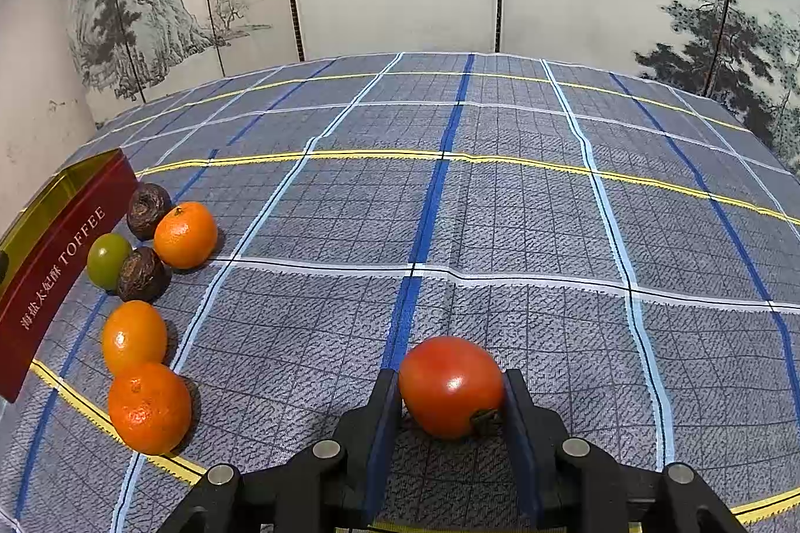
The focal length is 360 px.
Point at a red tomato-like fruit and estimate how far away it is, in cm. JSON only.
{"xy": [449, 379], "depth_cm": 10.0}
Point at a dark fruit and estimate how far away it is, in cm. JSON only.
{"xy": [150, 202], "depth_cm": 18.1}
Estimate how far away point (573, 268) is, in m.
0.17
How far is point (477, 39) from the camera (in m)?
0.68
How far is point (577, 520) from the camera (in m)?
0.05
